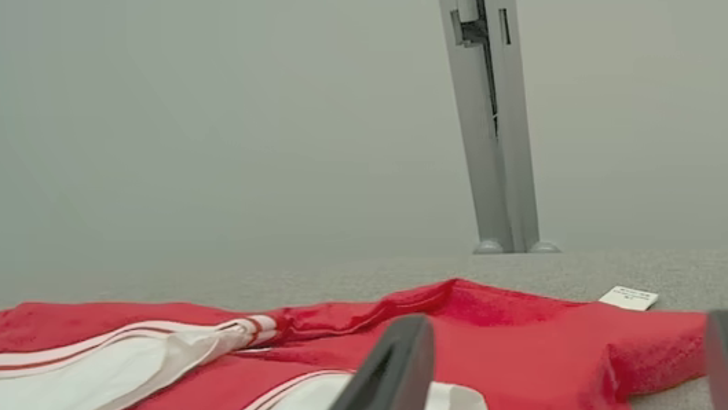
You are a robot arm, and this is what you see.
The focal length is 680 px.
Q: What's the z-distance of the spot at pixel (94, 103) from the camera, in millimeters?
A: The spot at pixel (94, 103) appears at a camera distance of 933 mm.
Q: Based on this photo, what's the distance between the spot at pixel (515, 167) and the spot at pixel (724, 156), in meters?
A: Between the spot at pixel (515, 167) and the spot at pixel (724, 156), the distance is 0.232 m.
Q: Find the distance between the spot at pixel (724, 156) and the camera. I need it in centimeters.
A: The camera sees the spot at pixel (724, 156) at a depth of 66.9 cm.
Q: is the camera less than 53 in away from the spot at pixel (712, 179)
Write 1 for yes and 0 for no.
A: 1
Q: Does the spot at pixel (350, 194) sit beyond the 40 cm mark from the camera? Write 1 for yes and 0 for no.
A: 1
